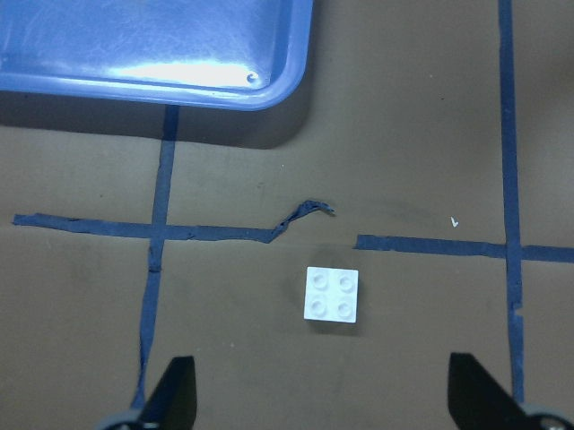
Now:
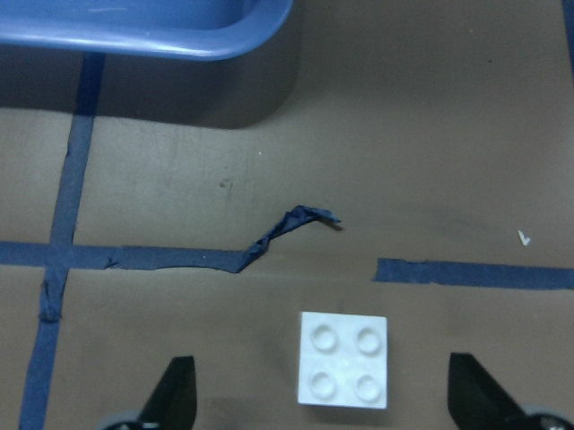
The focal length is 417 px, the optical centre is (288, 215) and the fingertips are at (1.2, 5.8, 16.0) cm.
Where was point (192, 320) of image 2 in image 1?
[240, 271]
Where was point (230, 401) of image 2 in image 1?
[264, 319]
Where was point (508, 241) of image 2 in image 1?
[444, 224]
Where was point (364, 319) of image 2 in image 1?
[344, 271]
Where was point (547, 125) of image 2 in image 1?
[478, 143]
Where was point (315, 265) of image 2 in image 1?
[317, 238]
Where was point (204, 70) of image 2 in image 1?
[247, 114]
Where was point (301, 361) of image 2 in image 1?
[306, 295]
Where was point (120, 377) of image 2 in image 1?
[198, 305]
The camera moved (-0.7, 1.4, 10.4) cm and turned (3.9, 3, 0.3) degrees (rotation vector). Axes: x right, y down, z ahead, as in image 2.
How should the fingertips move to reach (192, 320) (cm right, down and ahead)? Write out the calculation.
In image 1: (240, 271)
Lens distortion: small
With the camera's turn undone = (240, 271) rotated by (-3.9, -3, -0.3) degrees = (217, 301)
Parallax in x = 217 - 192 = 25 px
Pixels from centre = 217 - 288 = -71 px
Depth = (focal length * move right - pixels from centre * move ahead) / parallax = (417 * (-0.7) - (-71) * 10.4) / 25 = (-291.9 - (-738.4)) / 25 = 446.5 / 25 = 17.9 cm
Right of the camera = (x - centre x) * depth / focal length = (192 - 288) * 17.9 / 417 = -4.1 cm
Down from the camera = (y - centre y) * depth / focal length = (320 - 215) * 17.9 / 417 = 4.5 cm
Offset = (right, down, depth) - fingertips = (-4.1, 4.5, 17.9) - (1.2, 5.8, 16.0) = (-5.3, -1.3, 1.9) cm
Is that point where the fingertips would close? no
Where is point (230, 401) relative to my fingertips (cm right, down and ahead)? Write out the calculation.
In image 1: (264, 319)
Lens distortion: small
With the camera's turn undone = (264, 319) rotated by (-3.9, -3, -0.3) degrees = (242, 350)
Parallax in y = 350 - 401 = -51 px
Pixels from centre = 350 - 215 = 135 px
Depth = (focal length * move down - pixels from centre * move ahead) / parallax = (417 * 1.4 - 135 * 10.4) / (-51) = (583.8 - 1404) / (-51) = -820.2 / (-51) = 16.1 cm
Right of the camera = (x - centre x) * depth / focal length = (230 - 288) * 16.1 / 417 = -2.2 cm
Down from the camera = (y - centre y) * depth / focal length = (401 - 215) * 16.1 / 417 = 7.2 cm
Offset = (right, down, depth) - fingertips = (-2.2, 7.2, 16.1) - (1.2, 5.8, 16.0) = (-3.4, 1.4, 0.1) cm
Is that point where the fingertips would close? maybe
